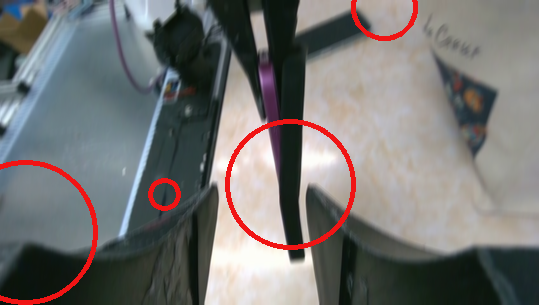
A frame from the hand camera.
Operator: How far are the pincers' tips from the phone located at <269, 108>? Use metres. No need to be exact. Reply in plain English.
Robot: The phone located at <269, 108> sits 0.05 m from the gripper's fingertips.
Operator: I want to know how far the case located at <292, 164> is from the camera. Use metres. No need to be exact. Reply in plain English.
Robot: The depth of the case located at <292, 164> is 0.16 m.
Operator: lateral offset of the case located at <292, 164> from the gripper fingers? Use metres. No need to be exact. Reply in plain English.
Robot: The left/right displacement of the case located at <292, 164> relative to the tool tip is 0.02 m to the right.
